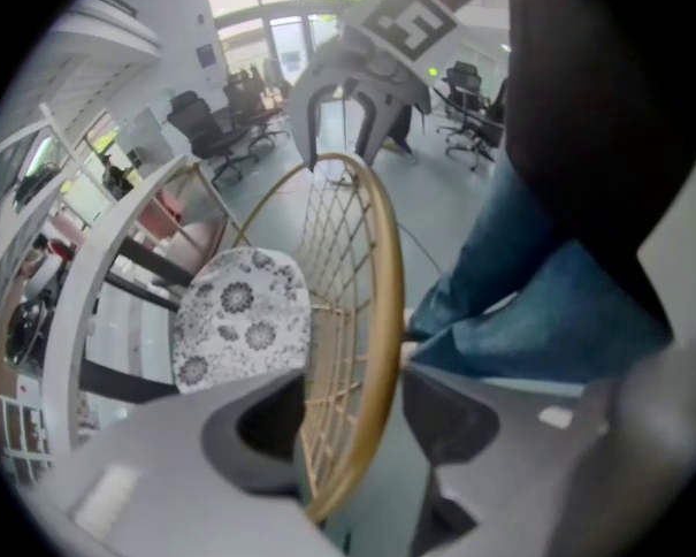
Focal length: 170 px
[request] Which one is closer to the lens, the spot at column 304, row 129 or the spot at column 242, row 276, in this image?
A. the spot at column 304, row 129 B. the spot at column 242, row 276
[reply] A
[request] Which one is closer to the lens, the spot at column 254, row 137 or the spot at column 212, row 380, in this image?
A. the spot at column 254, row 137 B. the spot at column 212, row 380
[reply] B
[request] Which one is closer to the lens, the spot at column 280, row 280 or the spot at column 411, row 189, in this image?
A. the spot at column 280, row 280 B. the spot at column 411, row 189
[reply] A
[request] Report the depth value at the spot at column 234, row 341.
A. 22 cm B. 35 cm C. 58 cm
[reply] B
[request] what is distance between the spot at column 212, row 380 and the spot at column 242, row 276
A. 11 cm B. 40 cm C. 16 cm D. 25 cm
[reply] D
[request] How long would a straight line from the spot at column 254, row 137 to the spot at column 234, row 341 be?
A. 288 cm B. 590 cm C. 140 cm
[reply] A
